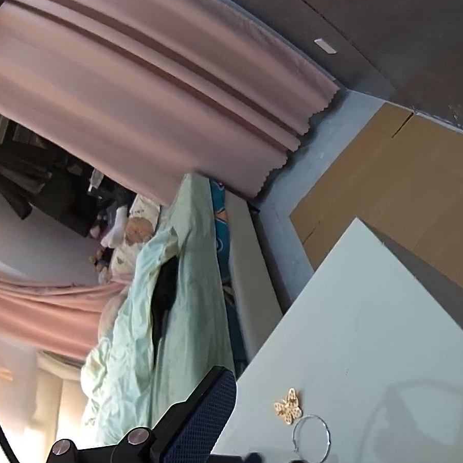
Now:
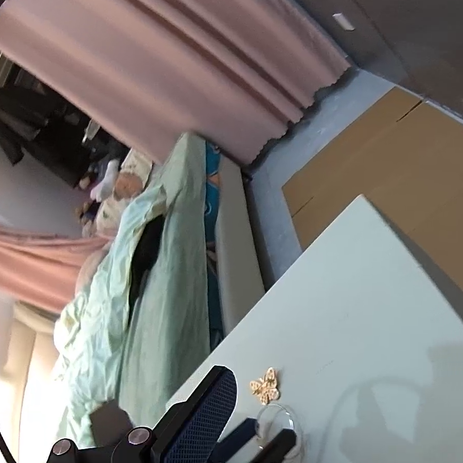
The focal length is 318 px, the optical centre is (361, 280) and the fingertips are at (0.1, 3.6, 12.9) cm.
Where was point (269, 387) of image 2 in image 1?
[292, 407]
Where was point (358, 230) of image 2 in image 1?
[358, 250]
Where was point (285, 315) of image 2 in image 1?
[301, 337]
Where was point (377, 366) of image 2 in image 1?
[394, 373]
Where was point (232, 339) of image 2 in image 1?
[255, 365]
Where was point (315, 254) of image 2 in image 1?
[322, 278]
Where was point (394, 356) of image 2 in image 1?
[408, 362]
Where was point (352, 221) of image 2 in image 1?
[353, 243]
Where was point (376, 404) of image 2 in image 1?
[404, 405]
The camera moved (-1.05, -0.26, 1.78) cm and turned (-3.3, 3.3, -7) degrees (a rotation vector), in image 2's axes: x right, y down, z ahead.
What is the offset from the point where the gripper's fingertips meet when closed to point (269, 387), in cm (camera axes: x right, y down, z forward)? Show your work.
Match in image 1: (292, 407)
Lens distortion: too large to triangulate
Depth by eye ≈ 28.0 cm
Right of the camera ≈ -8.7 cm
Down from the camera ≈ 10.1 cm
From the fingertips = (right, down, depth) - fingertips = (-8.7, 10.1, 28.0) - (0.1, 3.6, 12.9) = (-8.8, 6.5, 15.1) cm
If I closed now, would that point be between the fingertips? no
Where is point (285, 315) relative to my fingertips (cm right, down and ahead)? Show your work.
Match in image 1: (301, 337)
Lens distortion: small
Without the rotation = (301, 337) rotated by (3.3, -3.3, 7) degrees = (277, 310)
Disparity in x = 277 - 285 = -8 px, too small to triangulate
Depth by eye ≈ 30.4 cm
Right of the camera = (x - centre x) × depth / focal length = (285 - 361) × 30.4 / 318 = -7.3 cm
Down from the camera = (y - centre y) × depth / focal length = (315 - 280) × 30.4 / 318 = 3.3 cm
From the fingertips = (right, down, depth) - fingertips = (-7.3, 3.3, 30.4) - (0.1, 3.6, 12.9) = (-7.4, -0.3, 17.5) cm
If I closed now, would that point be between the fingertips? no
